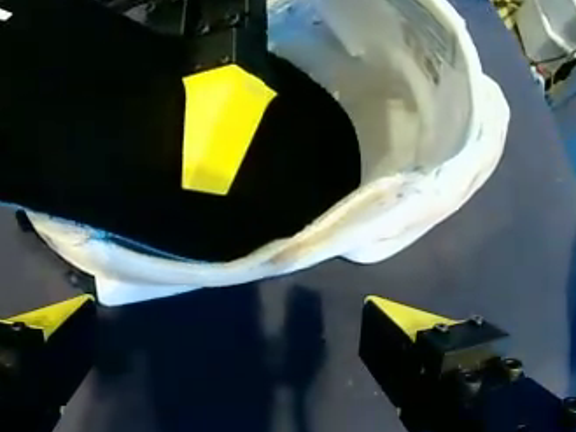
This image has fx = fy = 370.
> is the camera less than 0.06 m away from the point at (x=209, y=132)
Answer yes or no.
no
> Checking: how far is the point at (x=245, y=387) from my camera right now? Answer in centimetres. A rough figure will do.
The camera is 19 cm from the point at (x=245, y=387).
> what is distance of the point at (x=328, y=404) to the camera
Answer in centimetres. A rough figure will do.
20 cm, roughly.
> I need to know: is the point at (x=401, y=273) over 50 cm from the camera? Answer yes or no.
no
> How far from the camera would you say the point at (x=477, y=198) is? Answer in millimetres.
The point at (x=477, y=198) sits about 258 mm away.
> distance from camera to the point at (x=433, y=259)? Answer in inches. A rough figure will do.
Depth: 9 in.
